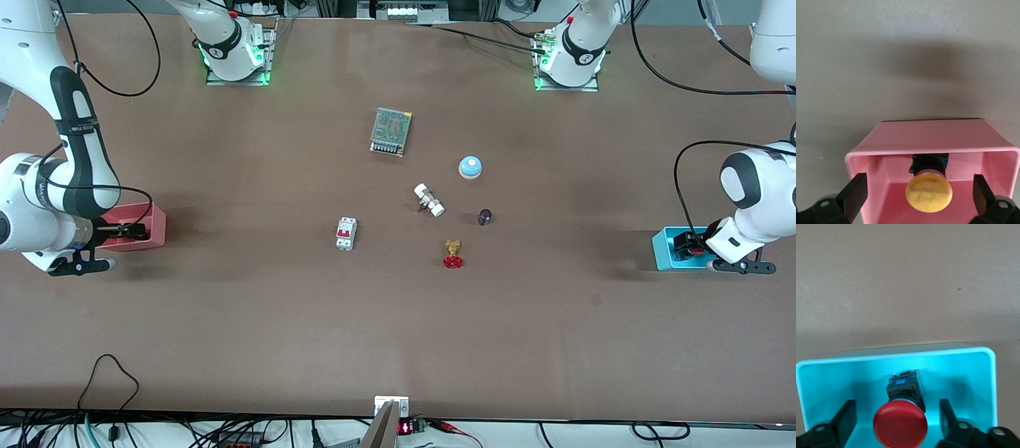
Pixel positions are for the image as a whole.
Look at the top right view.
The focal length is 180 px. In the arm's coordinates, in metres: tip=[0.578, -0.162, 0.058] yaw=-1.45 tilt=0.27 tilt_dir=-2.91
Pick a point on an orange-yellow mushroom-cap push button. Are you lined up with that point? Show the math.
Orange-yellow mushroom-cap push button: at (928, 194)
Going straight down, the gripper lands at: (922, 178)
Offset right in the picture ≈ 0.006 m
Offset up in the picture ≈ 0.001 m
Picture right, in the arm's axes = (cos(yaw), sin(yaw)) = (cos(-1.45), sin(-1.45)) = (0.121, -0.993)
Picture up, in the arm's axes = (-sin(yaw), cos(yaw)) = (0.993, 0.121)
Move = offset right × picture right + offset up × picture up = 0.006 × (0.121, -0.993) + 0.001 × (0.993, 0.121) = (0.002, -0.006) m
Target = tip + move = (0.578, -0.162) + (0.002, -0.006) = (0.580, -0.168) m
Length of the move = √(0.002² + (-0.006)²) = 0.006 m
Lined up (within 0.02 m)? 0.006 < 0.02, so yes
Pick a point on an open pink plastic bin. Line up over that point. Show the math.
Open pink plastic bin: at (932, 140)
Going straight down, the gripper lands at: (922, 178)
Offset right in the picture ≈ 0.011 m
Offset up in the picture ≈ 0.034 m
Picture right, in the arm's axes = (cos(yaw), sin(yaw)) = (cos(-1.45), sin(-1.45)) = (0.121, -0.993)
Picture up, in the arm's axes = (-sin(yaw), cos(yaw)) = (0.993, 0.121)
Move = offset right × picture right + offset up × picture up = 0.011 × (0.121, -0.993) + 0.034 × (0.993, 0.121) = (0.035, -0.007) m
Target = tip + move = (0.578, -0.162) + (0.035, -0.007) = (0.613, -0.169) m
Length of the move = √(0.035² + (-0.007)²) = 0.036 m
Lined up to begin with (within 0.02 m)? 0.036 ≥ 0.02, so no
